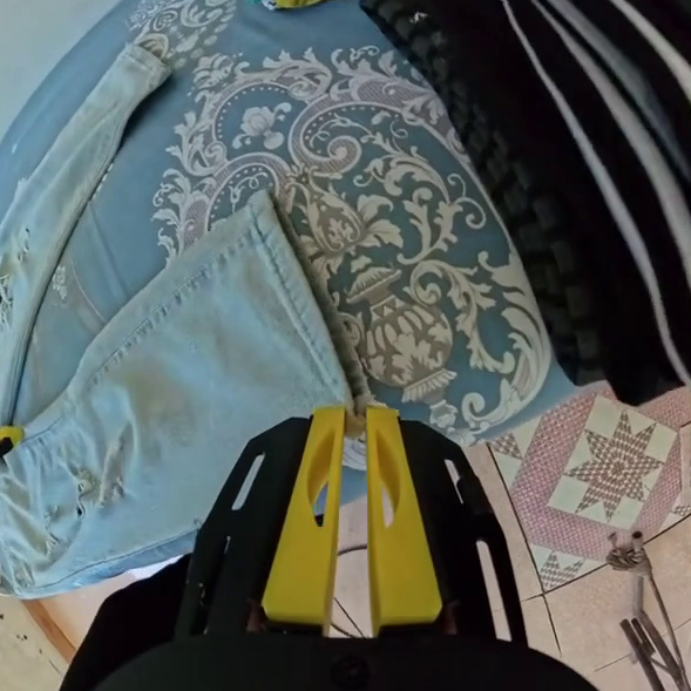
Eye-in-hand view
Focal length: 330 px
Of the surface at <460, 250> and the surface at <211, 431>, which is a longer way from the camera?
The surface at <211, 431>.
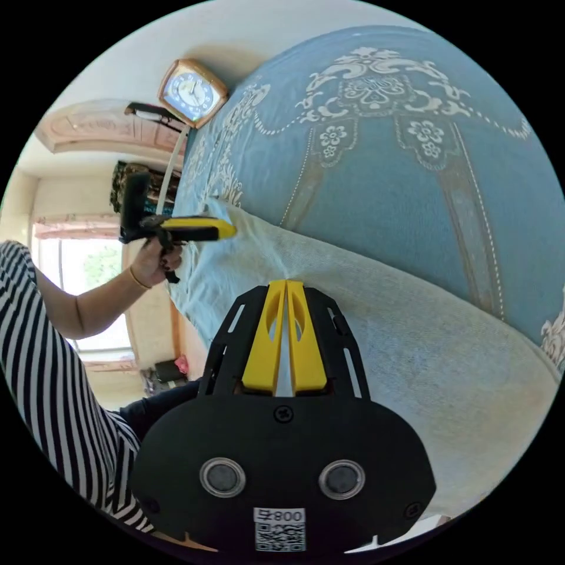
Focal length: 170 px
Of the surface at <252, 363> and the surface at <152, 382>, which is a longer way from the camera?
The surface at <152, 382>.
